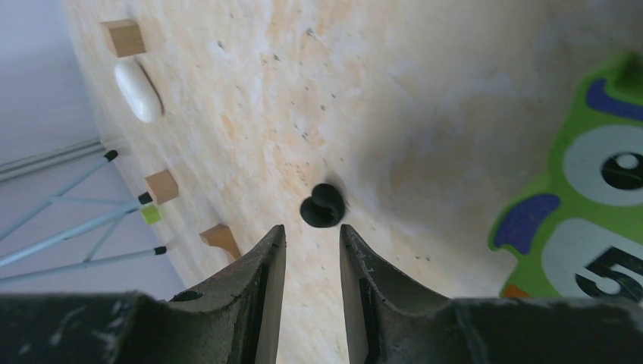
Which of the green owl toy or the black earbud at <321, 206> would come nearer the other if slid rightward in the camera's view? The black earbud
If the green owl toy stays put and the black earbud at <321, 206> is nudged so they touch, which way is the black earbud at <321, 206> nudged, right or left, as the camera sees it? Right
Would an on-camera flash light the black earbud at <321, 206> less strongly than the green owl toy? Yes
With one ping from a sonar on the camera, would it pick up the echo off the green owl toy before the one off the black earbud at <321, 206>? Yes
